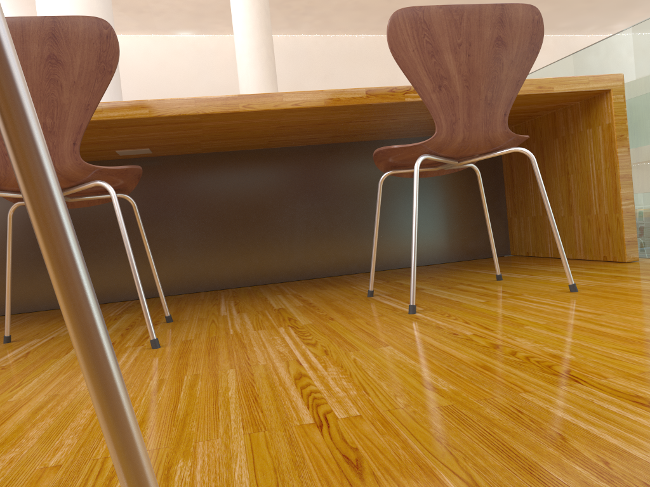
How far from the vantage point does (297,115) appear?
1708 millimetres

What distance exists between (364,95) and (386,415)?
3.91ft

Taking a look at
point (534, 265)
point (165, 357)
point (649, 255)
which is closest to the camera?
point (165, 357)

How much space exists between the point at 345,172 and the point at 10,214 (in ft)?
4.35

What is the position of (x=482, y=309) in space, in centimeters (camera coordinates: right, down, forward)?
(35, 14, 124)

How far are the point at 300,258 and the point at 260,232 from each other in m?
0.20

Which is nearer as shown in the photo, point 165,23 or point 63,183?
point 63,183

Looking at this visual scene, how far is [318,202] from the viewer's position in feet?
7.73

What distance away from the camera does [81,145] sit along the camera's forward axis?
1.84 meters

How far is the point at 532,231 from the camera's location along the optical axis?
2.33 m

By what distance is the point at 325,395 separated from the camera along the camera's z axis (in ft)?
2.39

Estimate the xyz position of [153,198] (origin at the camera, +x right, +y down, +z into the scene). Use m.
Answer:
(-0.68, -0.18, 2.23)

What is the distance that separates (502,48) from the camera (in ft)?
4.30

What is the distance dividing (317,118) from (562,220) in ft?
3.37

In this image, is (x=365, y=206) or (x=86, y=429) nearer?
(x=86, y=429)

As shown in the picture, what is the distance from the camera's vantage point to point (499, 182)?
251 cm

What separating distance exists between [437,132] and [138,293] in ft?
2.49

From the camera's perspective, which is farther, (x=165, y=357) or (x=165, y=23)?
(x=165, y=23)

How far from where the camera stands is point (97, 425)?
27.5 inches

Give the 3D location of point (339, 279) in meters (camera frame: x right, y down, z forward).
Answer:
(0.06, 0.14, 2.21)

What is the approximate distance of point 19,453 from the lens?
63cm

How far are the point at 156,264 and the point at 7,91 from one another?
7.02 feet

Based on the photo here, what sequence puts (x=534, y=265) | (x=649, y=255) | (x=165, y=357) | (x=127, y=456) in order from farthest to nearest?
1. (x=534, y=265)
2. (x=649, y=255)
3. (x=165, y=357)
4. (x=127, y=456)
